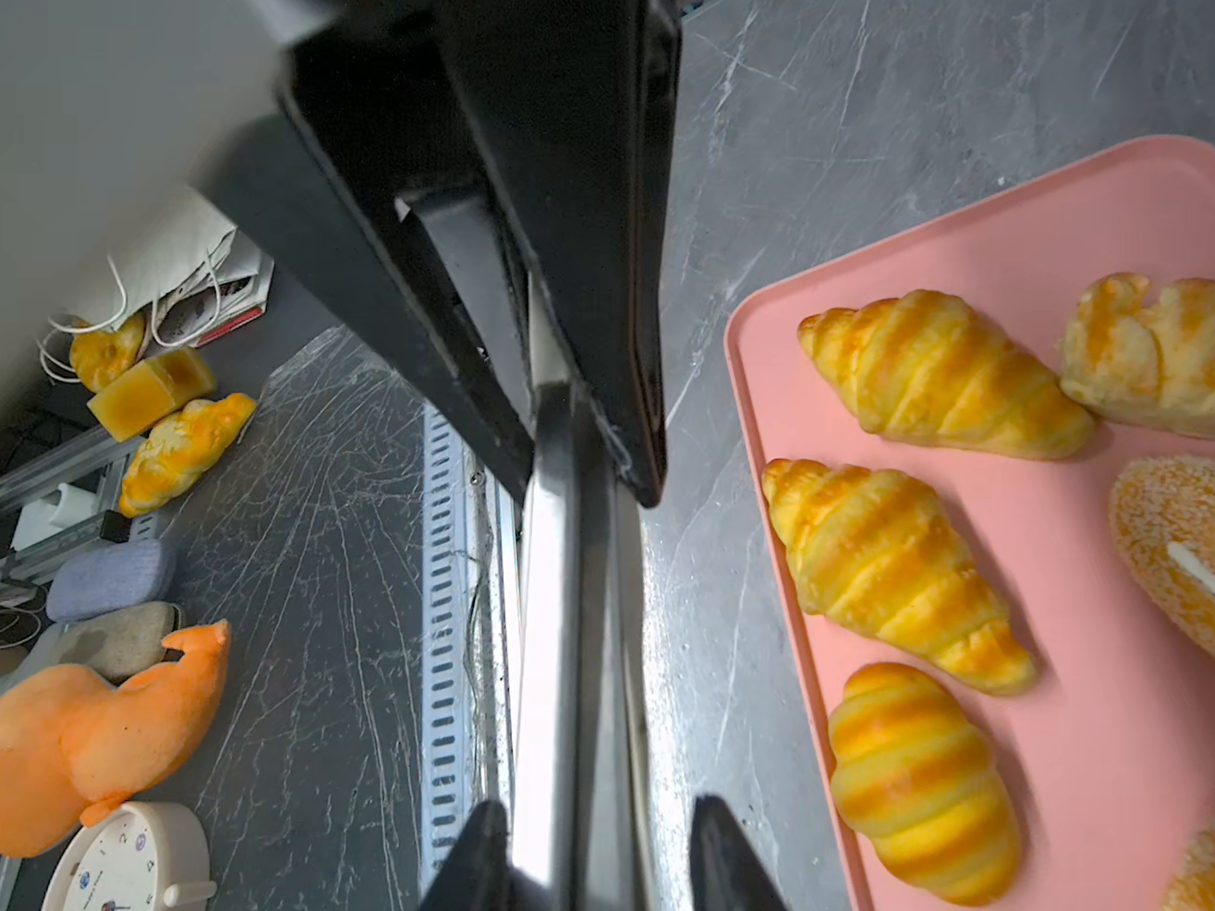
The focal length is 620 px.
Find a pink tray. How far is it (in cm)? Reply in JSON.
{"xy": [1126, 743], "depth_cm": 26.7}
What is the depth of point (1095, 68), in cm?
38.5
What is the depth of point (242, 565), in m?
0.563
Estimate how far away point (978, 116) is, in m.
0.407
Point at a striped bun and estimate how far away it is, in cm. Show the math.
Pixel: (917, 782)
Edge pixels: (867, 837), (983, 734)
Apparent size = √((983 − 867)² + (837 − 734)²) = 155 px
Real size ≈ 6.4 cm
Depth = focal length × real size / apparent size = 620 × 6.4 / 155 = 25.6 cm
